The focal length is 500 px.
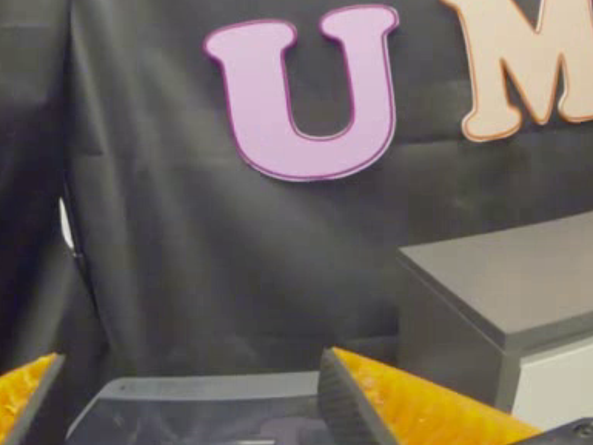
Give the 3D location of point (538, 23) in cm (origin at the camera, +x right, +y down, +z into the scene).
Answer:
(19.9, -16.6, 33.6)

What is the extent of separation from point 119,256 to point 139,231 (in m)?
0.027

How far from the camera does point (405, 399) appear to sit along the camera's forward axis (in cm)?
12.0

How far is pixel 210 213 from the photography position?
37.7cm

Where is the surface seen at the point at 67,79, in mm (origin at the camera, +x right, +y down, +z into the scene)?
(-180, -129, 355)

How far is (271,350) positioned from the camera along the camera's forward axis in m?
0.390

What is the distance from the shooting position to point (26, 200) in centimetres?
34.2

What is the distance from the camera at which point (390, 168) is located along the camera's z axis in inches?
14.76

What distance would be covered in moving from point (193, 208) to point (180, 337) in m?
0.118

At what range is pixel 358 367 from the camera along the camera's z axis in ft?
0.460

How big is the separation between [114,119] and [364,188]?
20.0 cm

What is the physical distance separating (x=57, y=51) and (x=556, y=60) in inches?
15.73

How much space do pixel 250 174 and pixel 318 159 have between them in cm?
5.3

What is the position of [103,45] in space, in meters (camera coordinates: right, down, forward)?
(-0.147, -0.157, 0.349)

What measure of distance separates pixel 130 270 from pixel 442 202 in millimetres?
247

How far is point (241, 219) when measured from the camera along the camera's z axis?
0.379 m

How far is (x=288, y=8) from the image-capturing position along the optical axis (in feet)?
1.133

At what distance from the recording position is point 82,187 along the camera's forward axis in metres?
0.361

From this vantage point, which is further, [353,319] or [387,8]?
[353,319]
